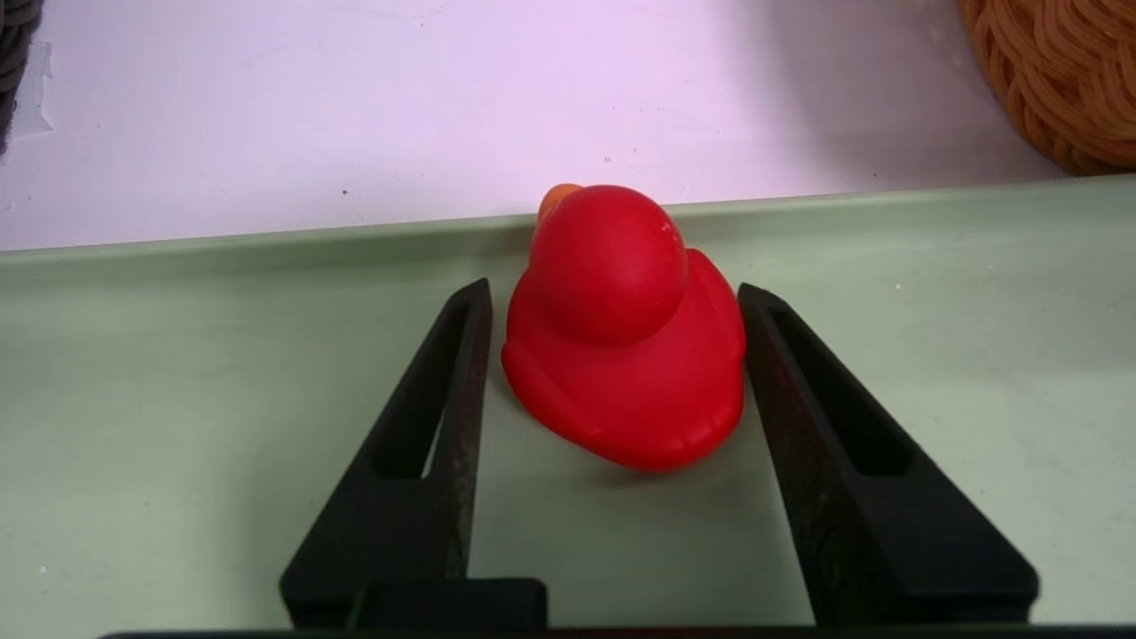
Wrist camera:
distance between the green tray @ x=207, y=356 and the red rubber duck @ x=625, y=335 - 96 mm
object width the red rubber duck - 49 mm
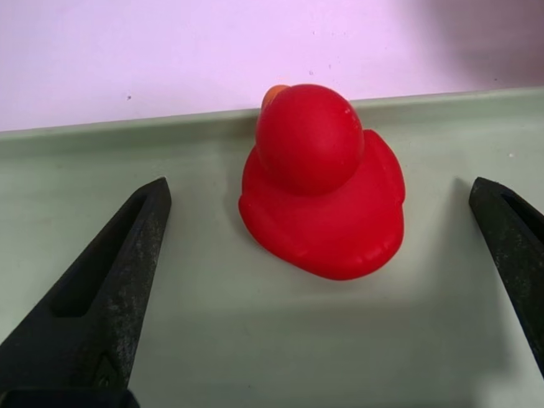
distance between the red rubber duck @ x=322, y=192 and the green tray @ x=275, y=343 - 48 mm
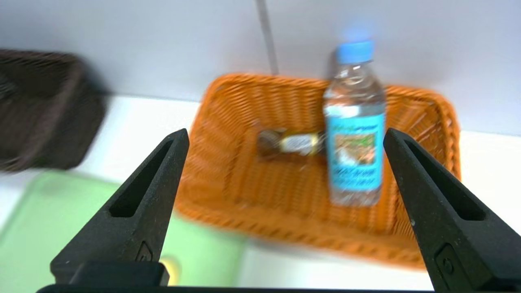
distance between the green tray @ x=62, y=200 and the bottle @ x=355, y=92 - 468 mm
